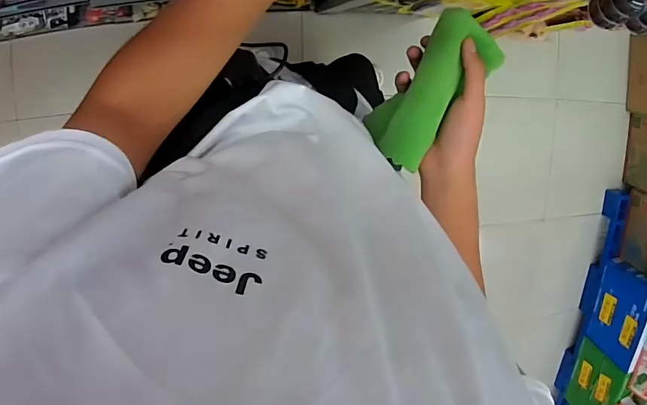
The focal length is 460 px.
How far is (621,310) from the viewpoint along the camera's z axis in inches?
66.28

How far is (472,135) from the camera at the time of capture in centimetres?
42.5

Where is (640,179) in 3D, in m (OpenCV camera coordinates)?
(1.345, -0.088, 1.624)

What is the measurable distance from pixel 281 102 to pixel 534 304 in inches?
73.31

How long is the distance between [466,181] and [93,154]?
33.5cm

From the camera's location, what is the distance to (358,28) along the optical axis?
4.293 feet

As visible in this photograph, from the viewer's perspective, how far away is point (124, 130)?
0.34 metres

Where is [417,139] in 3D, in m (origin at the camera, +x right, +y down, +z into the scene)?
(0.087, -0.058, 0.418)

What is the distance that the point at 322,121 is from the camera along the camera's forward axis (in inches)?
16.14

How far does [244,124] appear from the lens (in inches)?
15.81

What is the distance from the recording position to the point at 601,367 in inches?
68.97

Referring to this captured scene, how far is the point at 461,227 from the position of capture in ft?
1.48

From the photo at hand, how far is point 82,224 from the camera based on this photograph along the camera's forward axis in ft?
0.70

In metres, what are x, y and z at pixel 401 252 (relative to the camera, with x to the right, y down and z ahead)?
(0.052, 0.033, 0.305)
